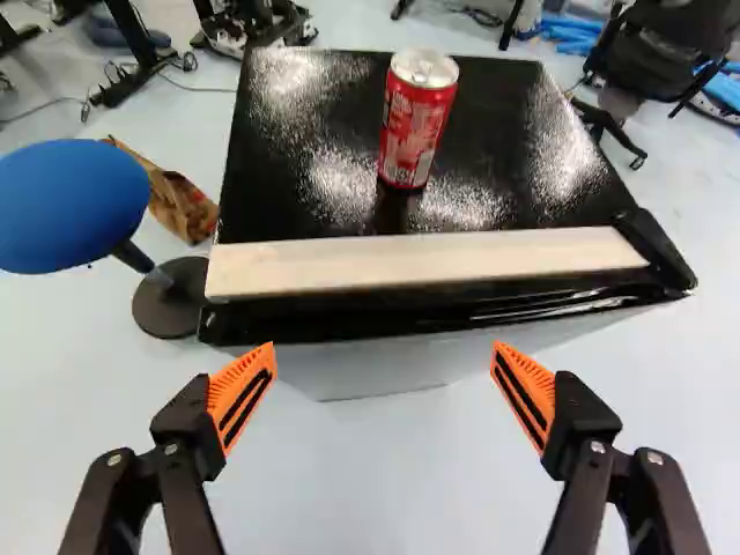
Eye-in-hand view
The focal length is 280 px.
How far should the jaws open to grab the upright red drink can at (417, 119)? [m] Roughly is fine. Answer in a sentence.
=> The breadth of the upright red drink can at (417, 119) is about 0.06 meters.
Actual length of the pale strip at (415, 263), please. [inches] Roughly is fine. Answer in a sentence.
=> The true length of the pale strip at (415, 263), not its pixel size, is 17 inches.
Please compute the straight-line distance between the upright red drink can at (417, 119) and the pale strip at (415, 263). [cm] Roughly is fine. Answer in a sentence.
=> The straight-line distance between the upright red drink can at (417, 119) and the pale strip at (415, 263) is 12 centimeters.
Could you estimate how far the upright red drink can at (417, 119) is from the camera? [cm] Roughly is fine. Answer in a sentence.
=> The upright red drink can at (417, 119) lies at roughly 23 centimeters from the camera.
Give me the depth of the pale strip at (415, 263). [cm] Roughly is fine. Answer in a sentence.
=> From where the picture was taken, the pale strip at (415, 263) is about 26 centimeters away.
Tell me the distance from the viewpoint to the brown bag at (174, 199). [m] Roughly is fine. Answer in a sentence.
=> From where the picture was taken, the brown bag at (174, 199) is about 0.93 meters away.
